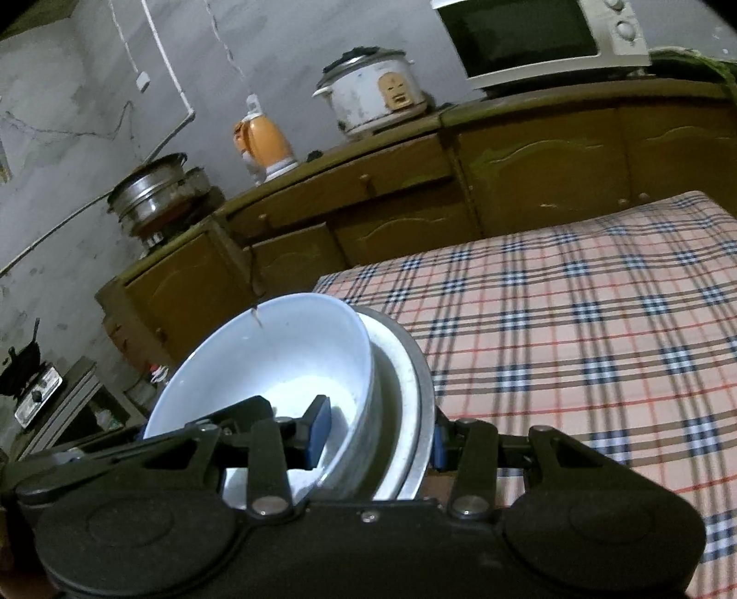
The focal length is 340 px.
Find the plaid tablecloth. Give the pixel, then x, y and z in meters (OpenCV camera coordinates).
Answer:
(575, 323), at (0.253, 0.000, 0.369)

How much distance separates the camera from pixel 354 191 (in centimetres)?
78.4

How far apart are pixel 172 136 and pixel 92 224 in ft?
2.380

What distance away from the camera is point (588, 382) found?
0.982ft

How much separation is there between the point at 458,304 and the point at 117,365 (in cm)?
192.6

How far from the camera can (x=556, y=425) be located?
28.2cm

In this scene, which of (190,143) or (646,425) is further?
(190,143)

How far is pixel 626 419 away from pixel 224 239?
114.9 cm

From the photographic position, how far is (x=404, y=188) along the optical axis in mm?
732

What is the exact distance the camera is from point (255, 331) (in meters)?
0.172

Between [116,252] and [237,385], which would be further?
[116,252]

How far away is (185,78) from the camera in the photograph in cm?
116.2

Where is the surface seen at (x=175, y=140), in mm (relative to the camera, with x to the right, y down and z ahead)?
(-1039, -977, 1427)

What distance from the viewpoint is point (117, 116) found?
4.578 feet

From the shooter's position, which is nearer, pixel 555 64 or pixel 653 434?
pixel 653 434

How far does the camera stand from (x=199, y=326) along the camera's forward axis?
1115 millimetres

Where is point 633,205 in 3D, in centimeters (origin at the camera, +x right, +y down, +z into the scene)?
(57.0, -25.6, 54.8)

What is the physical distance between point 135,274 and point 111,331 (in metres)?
0.789
